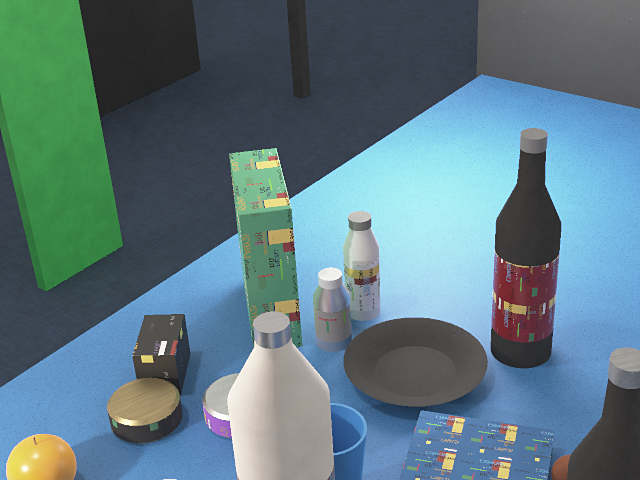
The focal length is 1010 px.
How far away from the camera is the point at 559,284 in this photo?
1397mm

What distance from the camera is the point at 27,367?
2623 millimetres

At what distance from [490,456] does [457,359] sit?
0.643 feet

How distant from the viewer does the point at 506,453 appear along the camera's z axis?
108.1cm

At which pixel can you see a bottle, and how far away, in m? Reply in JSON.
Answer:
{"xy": [280, 410], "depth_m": 0.826}

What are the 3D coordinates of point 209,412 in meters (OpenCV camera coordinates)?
(-0.127, 0.198, 1.157)

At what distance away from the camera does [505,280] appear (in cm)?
119.3

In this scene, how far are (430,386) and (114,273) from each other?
1.925 m

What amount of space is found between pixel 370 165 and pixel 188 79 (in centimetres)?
268.1

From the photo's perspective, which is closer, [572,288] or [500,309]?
[500,309]

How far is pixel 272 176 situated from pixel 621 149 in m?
0.747

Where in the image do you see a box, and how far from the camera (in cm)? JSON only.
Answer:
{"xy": [266, 237], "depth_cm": 121.6}

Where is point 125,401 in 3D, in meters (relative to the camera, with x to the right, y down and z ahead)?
(-0.227, 0.189, 1.177)

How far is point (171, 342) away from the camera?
1223 millimetres

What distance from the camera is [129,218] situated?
3.274m

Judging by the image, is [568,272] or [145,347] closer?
[145,347]

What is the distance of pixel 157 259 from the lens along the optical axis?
3047mm

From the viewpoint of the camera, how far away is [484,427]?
111.8 cm

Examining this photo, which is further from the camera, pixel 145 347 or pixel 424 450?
pixel 145 347
